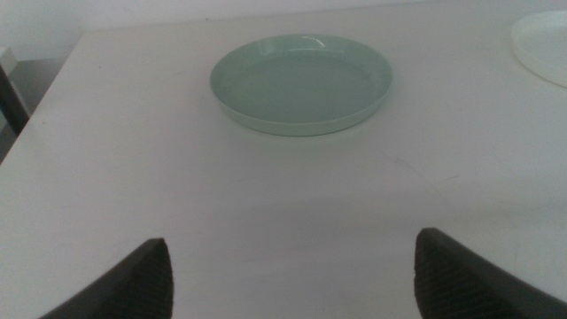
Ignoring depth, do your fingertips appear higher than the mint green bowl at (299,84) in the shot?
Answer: No.
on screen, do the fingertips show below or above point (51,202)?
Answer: Below.
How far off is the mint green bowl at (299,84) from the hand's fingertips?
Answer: 33.2cm.
